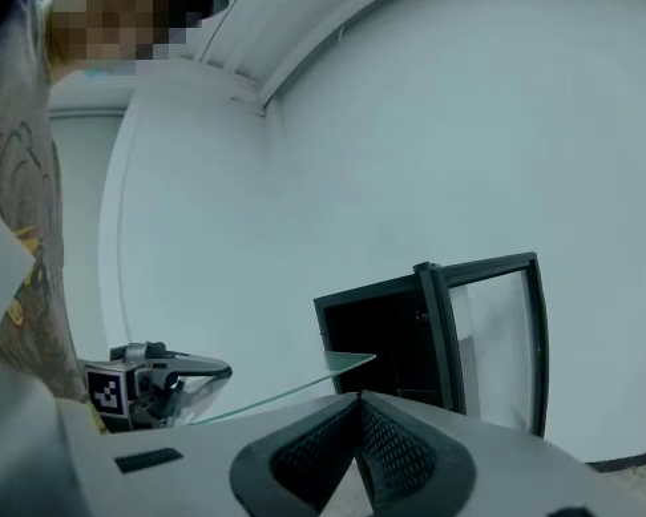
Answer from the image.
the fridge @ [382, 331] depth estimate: 27.4 in
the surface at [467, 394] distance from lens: 10.2 in
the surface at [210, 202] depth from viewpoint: 42.4 in
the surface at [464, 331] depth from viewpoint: 11.6 in
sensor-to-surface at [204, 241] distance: 39.7 in
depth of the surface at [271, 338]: 42.0 in
